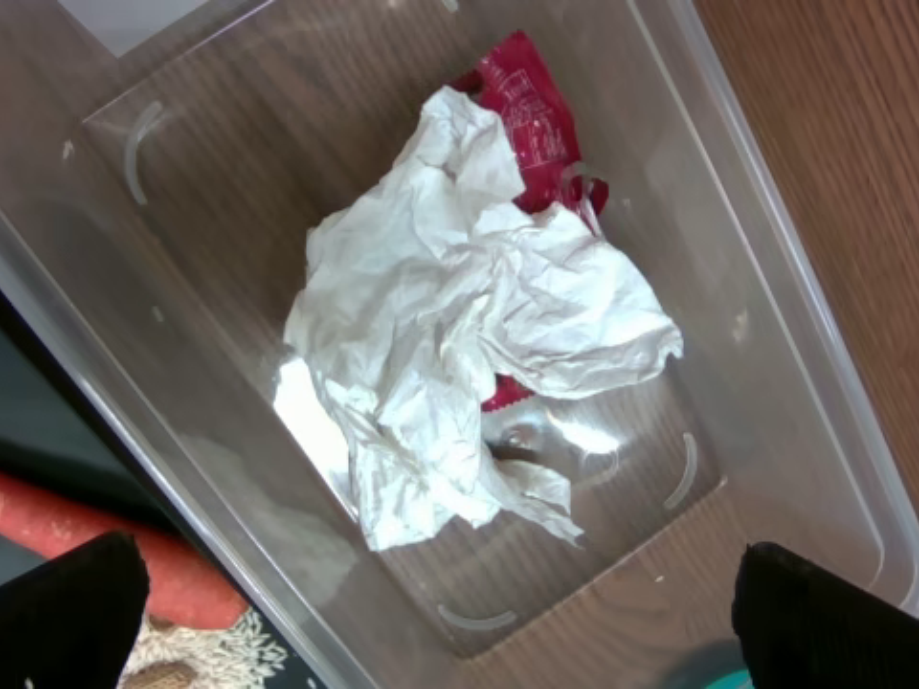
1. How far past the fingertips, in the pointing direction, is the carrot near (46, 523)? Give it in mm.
Looks like 105 millimetres.
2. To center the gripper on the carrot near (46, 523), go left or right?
Left, I think.
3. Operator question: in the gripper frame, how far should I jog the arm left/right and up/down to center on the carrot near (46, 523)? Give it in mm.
Go 147 millimetres left and 87 millimetres down.
